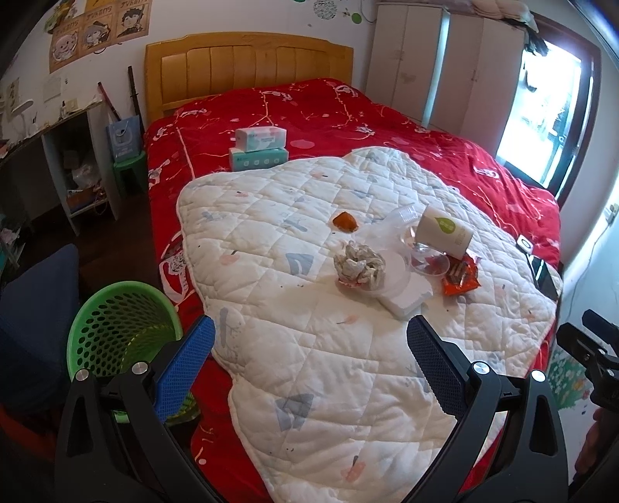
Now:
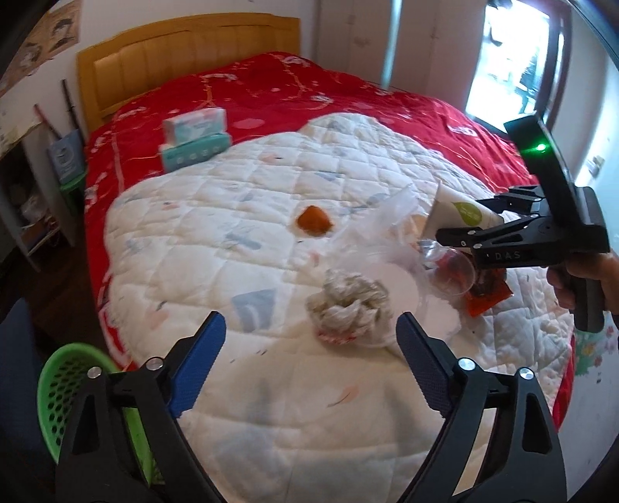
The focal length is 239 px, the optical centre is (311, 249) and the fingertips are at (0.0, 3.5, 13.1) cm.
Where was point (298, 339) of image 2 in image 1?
[325, 285]
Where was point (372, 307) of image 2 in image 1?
[373, 267]
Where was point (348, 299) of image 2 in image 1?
[359, 258]
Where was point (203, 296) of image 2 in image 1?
[266, 250]
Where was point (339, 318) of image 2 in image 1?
[352, 266]
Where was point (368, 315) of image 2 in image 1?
[370, 270]
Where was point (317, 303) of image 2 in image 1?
[340, 257]
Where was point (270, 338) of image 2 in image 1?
[306, 280]
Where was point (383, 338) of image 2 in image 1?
[378, 291]
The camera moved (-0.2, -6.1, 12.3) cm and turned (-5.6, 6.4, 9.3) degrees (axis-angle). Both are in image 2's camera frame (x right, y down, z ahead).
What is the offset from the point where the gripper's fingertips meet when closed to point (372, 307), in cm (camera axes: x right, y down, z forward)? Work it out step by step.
Match in image 1: (373, 267)
Lens distortion: small
Corrected for the turn = (373, 267) rotated by (5.6, -6.4, -9.3) degrees = (345, 236)
Parallax in y = 236 - 307 = -71 px
Pixels from centre = 236 - 249 = -13 px
Depth = (focal length · move down - pixels from centre · move ahead) / parallax = (239 · (-6.1) - (-13) · 12.3) / (-71) = (-1457.9 - (-159.9)) / (-71) = -1298 / (-71) = 18.3 cm
Right of the camera ≈ 4.9 cm
Down from the camera ≈ 4.6 cm
Offset = (right, down, depth) - fingertips = (4.9, 4.6, 18.3) - (0.0, 3.5, 13.1) = (4.9, 1.1, 5.2) cm
Between the fingers? no
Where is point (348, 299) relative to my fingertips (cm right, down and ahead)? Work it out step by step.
Match in image 1: (359, 258)
Lens distortion: small
Corrected for the turn = (359, 258) rotated by (5.6, -6.4, -9.3) degrees = (331, 229)
Parallax in y = 229 - 299 = -70 px
Pixels from centre = 229 - 249 = -20 px
Depth = (focal length · move down - pixels from centre · move ahead) / parallax = (239 · (-6.1) - (-20) · 12.3) / (-70) = (-1457.9 - (-246)) / (-70) = -1211.9 / (-70) = 17.3 cm
Right of the camera = (x - centre x) · depth / focal length = (348 - 311) · 17.3 / 239 = 2.7 cm
Down from the camera = (y - centre y) · depth / focal length = (299 - 249) · 17.3 / 239 = 3.6 cm
Offset = (right, down, depth) - fingertips = (2.7, 3.6, 17.3) - (0.0, 3.5, 13.1) = (2.7, 0.1, 4.2) cm
Between the fingers? no
